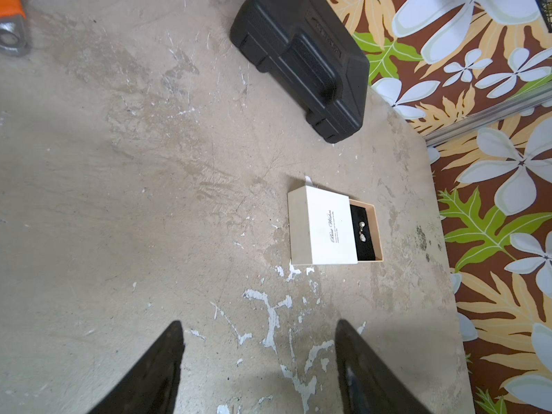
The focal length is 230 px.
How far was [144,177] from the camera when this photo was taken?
208 millimetres

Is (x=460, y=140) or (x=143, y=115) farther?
(x=460, y=140)

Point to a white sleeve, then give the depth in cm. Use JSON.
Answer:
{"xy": [323, 225], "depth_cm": 30.0}

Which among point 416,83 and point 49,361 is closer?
point 49,361

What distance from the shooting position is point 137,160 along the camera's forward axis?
20.6 cm

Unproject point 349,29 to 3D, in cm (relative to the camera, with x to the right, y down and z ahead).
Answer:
(15.9, -36.3, 51.1)

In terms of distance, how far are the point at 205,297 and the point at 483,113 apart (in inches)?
35.98

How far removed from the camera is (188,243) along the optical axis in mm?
221

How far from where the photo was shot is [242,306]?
243 millimetres

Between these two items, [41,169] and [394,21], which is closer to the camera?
[41,169]

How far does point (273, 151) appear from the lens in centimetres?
32.2

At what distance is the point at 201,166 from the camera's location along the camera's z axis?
24.7 centimetres

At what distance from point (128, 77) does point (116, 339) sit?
0.219 metres

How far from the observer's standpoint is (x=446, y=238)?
2.437 feet

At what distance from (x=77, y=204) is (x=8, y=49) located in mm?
121

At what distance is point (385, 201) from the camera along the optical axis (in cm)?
50.5

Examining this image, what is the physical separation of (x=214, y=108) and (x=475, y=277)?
789 mm

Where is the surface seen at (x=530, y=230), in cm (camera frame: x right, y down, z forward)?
(62.5, 5.3, 61.1)
